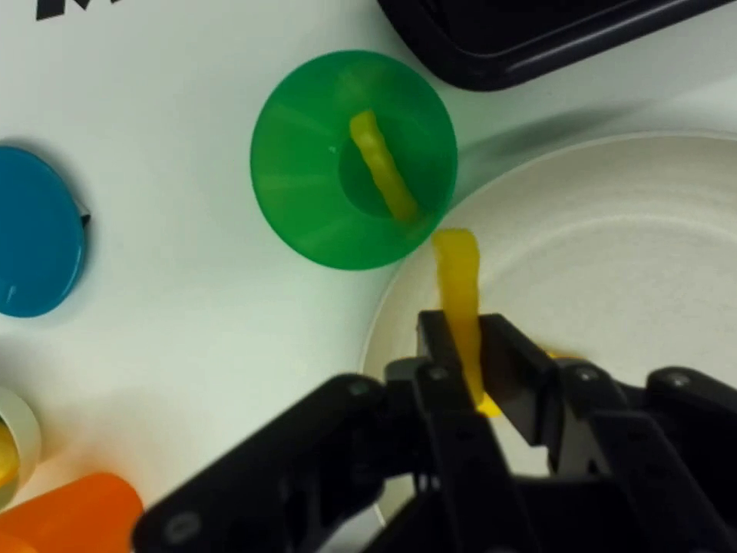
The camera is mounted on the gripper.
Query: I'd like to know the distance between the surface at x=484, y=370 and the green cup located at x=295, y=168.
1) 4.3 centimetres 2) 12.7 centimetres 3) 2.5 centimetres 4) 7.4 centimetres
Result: 2
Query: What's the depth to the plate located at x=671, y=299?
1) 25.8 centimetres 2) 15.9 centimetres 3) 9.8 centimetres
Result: 1
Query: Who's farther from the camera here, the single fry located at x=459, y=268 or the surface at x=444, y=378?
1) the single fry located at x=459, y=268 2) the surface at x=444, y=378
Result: 1
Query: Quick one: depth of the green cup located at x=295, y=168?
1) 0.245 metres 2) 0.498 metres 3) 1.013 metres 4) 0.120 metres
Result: 1
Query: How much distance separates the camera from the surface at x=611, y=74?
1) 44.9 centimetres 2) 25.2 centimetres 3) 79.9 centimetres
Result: 2
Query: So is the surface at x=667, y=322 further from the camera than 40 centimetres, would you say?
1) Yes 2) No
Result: 2
